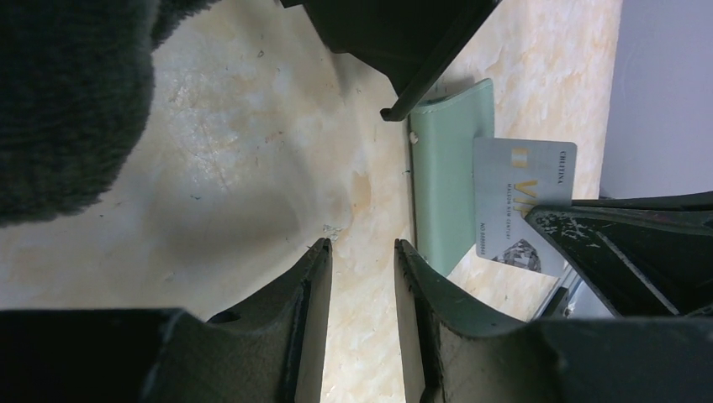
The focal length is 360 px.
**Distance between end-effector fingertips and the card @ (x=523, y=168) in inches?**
4.3 inches

